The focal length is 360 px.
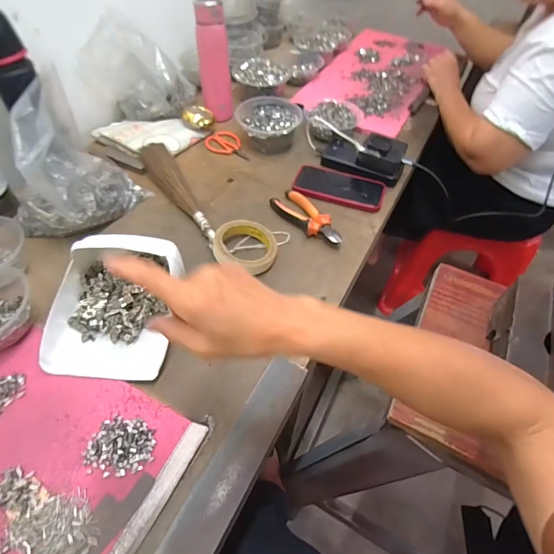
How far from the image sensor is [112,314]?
0.467 meters

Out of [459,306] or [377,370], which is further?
[459,306]

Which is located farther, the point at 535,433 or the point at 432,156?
the point at 432,156

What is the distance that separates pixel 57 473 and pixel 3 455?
6.4 cm

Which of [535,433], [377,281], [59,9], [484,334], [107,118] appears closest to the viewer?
[535,433]

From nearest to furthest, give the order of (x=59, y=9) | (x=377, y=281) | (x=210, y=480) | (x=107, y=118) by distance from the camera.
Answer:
(x=210, y=480) < (x=59, y=9) < (x=107, y=118) < (x=377, y=281)

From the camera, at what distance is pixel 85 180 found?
566mm

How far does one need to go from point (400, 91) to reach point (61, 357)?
91.8 centimetres

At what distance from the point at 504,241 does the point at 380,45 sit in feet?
2.207

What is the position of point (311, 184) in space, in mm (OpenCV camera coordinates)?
(75, -201, 787)

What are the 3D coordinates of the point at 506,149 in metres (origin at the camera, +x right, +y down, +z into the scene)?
(0.464, -0.257, 0.730)

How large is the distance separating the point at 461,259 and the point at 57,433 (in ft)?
4.701

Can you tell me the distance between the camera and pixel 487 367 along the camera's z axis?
28.8cm

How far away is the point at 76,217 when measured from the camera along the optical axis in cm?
54.5

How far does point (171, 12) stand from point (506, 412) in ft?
3.203

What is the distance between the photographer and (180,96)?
0.780 metres

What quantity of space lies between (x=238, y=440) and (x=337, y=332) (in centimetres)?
21.4

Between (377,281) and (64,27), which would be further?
(377,281)

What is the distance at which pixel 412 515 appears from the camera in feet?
3.073

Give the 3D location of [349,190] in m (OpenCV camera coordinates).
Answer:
(0.153, -0.182, 0.761)

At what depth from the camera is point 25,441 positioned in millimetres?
393

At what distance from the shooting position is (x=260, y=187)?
68.1cm

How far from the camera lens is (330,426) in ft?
3.937
